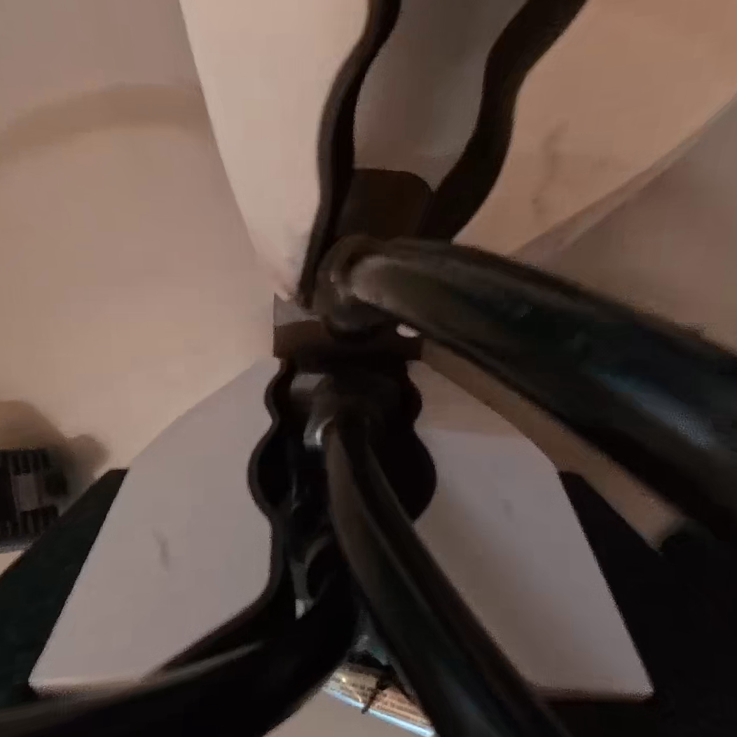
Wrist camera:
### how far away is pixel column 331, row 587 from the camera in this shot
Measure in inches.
3.0 inches, roughly.

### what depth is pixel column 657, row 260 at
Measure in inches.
6.7 inches, roughly.

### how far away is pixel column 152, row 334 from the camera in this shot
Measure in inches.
That's 6.6 inches.

